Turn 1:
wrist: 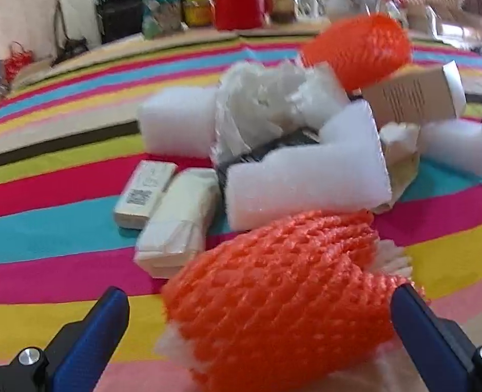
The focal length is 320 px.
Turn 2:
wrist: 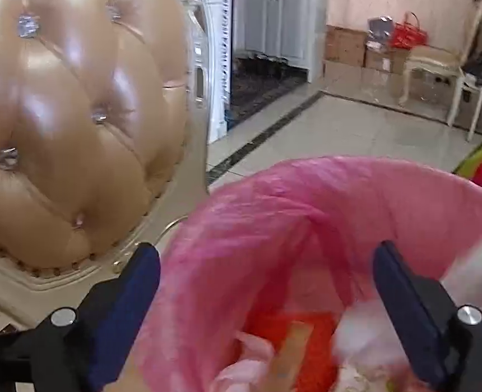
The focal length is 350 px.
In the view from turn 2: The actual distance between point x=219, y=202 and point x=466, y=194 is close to 171 mm.
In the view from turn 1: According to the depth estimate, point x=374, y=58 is 248 mm from the camera.
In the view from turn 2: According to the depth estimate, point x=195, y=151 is 592 mm from the camera.
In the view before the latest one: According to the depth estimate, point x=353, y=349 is 110 mm from the camera.
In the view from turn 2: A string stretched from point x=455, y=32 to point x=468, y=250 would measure 3999 mm.
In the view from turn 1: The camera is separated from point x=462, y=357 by 60 mm.
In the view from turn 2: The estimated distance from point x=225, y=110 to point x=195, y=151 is 1546 mm.
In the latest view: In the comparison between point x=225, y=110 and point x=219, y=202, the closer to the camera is point x=219, y=202.
